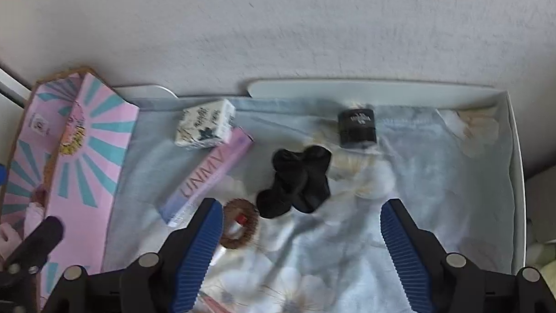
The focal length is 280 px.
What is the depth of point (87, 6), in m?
0.186
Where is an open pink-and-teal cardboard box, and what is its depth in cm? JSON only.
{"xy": [80, 158], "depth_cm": 24.7}
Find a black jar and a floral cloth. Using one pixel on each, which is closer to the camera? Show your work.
Black jar: pixel (357, 128), depth ≈ 22.8 cm
Floral cloth: pixel (322, 299), depth ≈ 19.5 cm
Compare the depths: 19.5 < 22.8
Closer: floral cloth
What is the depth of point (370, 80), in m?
0.238
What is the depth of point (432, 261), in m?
0.070
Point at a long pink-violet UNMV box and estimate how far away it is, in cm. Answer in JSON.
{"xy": [208, 181], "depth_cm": 25.7}
